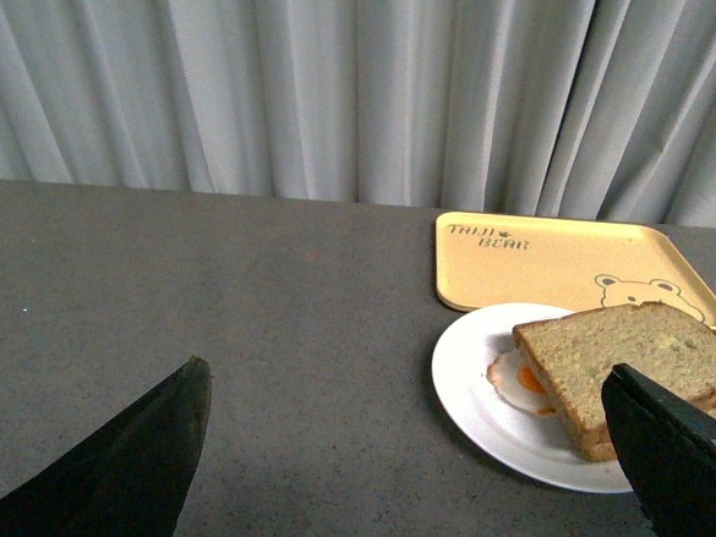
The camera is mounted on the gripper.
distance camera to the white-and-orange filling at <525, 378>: 41 cm.
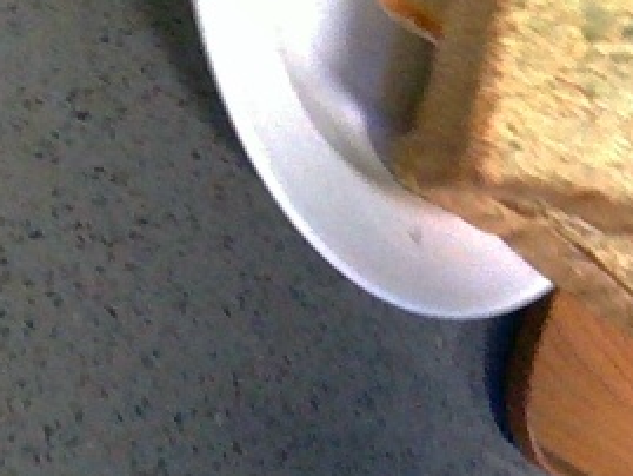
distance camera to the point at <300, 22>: 24 cm.
